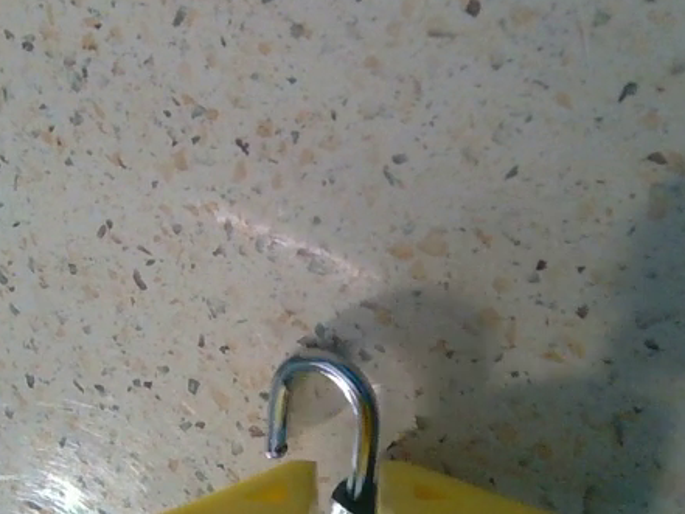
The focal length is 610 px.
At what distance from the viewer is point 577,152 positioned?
0.258 feet

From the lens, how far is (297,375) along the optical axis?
4.15 inches

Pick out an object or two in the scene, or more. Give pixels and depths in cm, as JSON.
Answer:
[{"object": "silvery shackle", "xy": [365, 424], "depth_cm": 10.0}]

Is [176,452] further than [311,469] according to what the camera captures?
Yes

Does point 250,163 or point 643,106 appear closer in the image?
point 643,106

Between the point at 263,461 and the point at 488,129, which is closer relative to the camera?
the point at 488,129

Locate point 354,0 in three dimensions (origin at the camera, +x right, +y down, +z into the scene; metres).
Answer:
(0.002, -0.035, 0.084)

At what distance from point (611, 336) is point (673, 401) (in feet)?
0.04

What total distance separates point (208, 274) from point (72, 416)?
0.185 feet

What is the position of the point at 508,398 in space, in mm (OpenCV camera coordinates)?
(25, 21, 92)

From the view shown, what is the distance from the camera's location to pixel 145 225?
11.1cm

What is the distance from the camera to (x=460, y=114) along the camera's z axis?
0.273 ft

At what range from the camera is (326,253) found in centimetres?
9.7

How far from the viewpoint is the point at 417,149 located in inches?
3.42

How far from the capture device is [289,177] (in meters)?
0.10

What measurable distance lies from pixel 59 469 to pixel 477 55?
0.430 feet

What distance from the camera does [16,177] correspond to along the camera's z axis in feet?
0.40

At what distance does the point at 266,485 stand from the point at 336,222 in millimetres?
40
